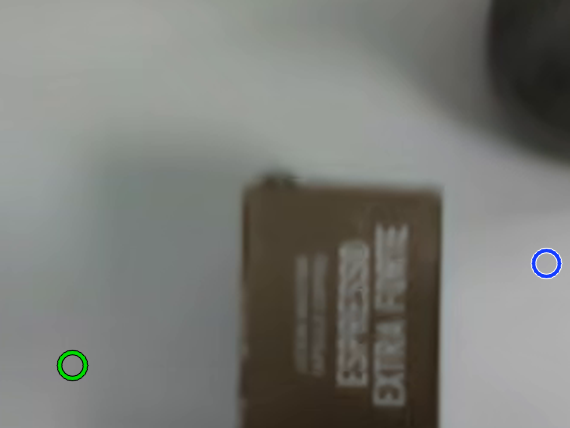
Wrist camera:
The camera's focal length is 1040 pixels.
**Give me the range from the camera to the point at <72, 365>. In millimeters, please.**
218 millimetres.

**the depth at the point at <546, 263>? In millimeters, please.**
216 millimetres.

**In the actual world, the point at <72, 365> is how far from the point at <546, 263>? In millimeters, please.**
100 millimetres.

